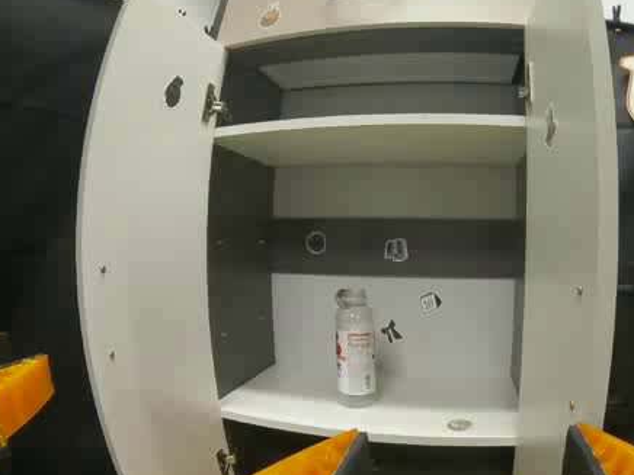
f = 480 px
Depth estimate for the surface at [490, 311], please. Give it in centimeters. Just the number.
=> 17.6
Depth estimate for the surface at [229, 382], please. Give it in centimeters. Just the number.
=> 17.2
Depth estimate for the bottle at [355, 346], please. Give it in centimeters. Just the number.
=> 16.2
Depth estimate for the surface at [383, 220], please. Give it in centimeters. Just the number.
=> 19.2
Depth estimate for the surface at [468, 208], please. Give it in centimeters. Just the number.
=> 18.1
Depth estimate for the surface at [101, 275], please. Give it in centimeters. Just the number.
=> 11.6
